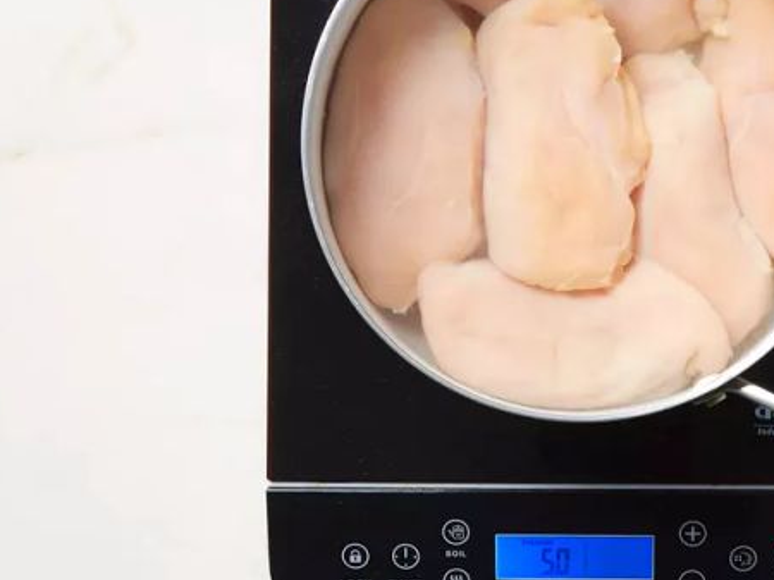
### Looking at this photo, what's the depth of the raw chicken breast at x=405, y=145? I need it in centimeters.
88.3

